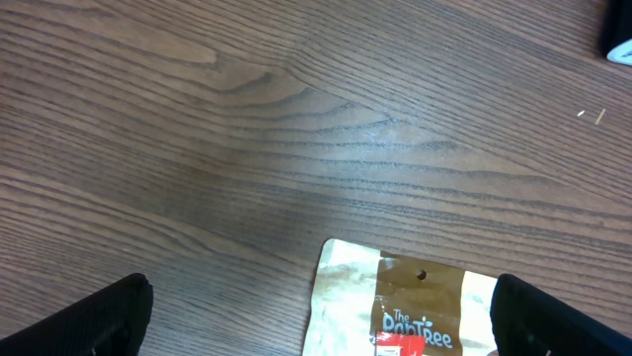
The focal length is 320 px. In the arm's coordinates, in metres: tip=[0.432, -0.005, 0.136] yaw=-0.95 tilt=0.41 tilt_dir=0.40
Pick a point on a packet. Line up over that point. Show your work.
Packet: pixel (385, 292)
Where the gripper would land: (298, 212)
Gap right in the picture ≈ 0.068 m
Gap up in the picture ≈ -0.062 m
Picture right, in the arm's axes = (cos(yaw), sin(yaw)) = (cos(-0.95), sin(-0.95)) = (0.582, -0.813)
Picture up, in the arm's axes = (-sin(yaw), cos(yaw)) = (0.813, 0.582)
Move = gap right * picture right + gap up * picture up = 0.068 * (0.582, -0.813) + (-0.062) * (0.813, 0.582) = (-0.011, -0.091) m
Target = tip + move = (0.432, -0.005) + (-0.011, -0.091) = (0.421, -0.096) m
Length of the move = sqrt((-0.011)^2 + (-0.091)^2) = 0.092 m
Lined up before moving (within 0.02 m)? 0.092 >= 0.02, so no
